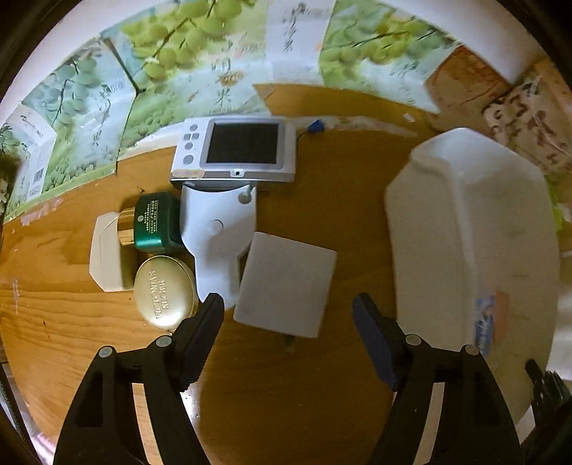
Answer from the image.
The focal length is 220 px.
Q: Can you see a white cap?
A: yes
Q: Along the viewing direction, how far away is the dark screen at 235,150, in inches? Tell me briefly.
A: About 5.6in from the camera.
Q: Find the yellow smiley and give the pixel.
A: I can't tell, because I don't see any yellow smiley.
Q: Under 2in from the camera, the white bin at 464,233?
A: no
